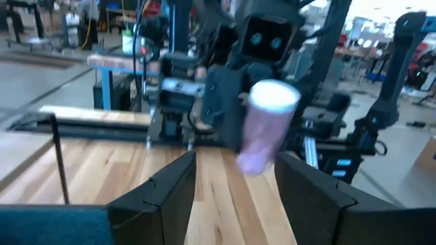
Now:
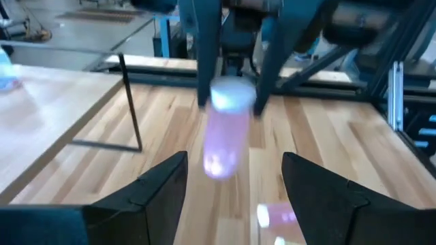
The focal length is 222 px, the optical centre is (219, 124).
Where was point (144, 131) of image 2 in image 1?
[75, 190]
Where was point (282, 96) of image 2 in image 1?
[219, 148]
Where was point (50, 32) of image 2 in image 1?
out of view
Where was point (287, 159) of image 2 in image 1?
on the gripper
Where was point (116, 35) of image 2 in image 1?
[50, 80]
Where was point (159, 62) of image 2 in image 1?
[97, 115]
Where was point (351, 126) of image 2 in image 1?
hidden
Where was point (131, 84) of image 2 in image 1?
[63, 139]
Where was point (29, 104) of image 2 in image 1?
out of view
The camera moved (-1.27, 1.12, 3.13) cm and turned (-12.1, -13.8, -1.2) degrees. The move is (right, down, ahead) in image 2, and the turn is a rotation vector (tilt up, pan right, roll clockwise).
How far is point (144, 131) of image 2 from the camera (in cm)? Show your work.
Same point in image 1: (75, 190)
Lens distortion: small
Without the rotation = (75, 190) rotated by (12.1, 13.8, 1.2) degrees = (145, 135)
Disparity in y = 135 − 131 = 4 px, too small to triangulate
Depth by eye ≈ 43.4 cm
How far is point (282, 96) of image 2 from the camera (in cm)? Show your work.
Same point in image 1: (219, 148)
Lens distortion: small
Without the rotation = (219, 148) rotated by (12.1, 13.8, 1.2) degrees = (274, 101)
Disparity in x = 274 − 282 = -8 px, too small to triangulate
Depth by eye ≈ 55.9 cm
